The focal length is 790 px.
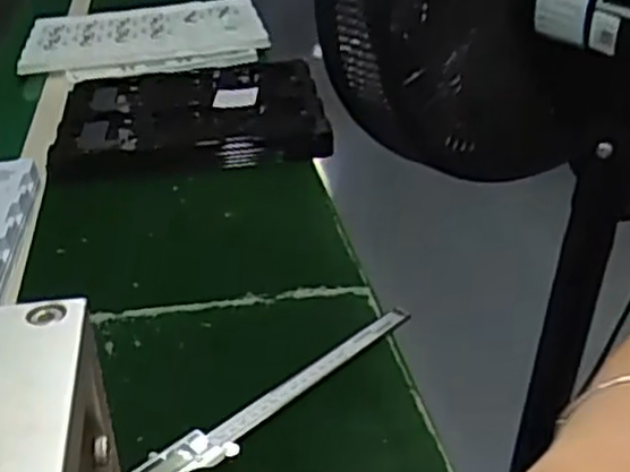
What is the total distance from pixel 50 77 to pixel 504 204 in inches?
27.43

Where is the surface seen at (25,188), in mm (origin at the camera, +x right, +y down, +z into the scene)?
(-294, -51, 790)

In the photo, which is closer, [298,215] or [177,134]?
[298,215]

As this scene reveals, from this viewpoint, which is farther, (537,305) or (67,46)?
(67,46)

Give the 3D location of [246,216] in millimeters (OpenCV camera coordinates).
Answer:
(-69, -19, 797)

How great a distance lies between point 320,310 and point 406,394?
0.12 meters

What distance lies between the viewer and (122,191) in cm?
82.4

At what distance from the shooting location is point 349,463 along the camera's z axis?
1.602ft

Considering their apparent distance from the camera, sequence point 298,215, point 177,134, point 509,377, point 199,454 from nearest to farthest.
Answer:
1. point 199,454
2. point 298,215
3. point 177,134
4. point 509,377

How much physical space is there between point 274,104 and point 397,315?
412 mm

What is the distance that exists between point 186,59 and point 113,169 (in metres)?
0.37

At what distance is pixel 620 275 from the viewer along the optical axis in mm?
689

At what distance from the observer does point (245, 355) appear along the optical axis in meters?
0.59

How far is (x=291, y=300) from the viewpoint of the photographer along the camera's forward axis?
2.118 ft

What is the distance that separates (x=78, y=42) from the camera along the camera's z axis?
1.32 metres

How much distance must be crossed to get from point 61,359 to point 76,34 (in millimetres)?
1269

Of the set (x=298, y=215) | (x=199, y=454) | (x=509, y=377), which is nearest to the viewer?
(x=199, y=454)

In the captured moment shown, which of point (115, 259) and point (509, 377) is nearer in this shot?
point (115, 259)

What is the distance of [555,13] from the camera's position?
594 mm

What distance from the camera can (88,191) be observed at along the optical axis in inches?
32.70

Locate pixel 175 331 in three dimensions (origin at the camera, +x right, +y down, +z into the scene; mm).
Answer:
(-109, 74, 611)

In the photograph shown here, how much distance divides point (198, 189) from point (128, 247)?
133 millimetres

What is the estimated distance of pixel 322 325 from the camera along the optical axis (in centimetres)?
62.7
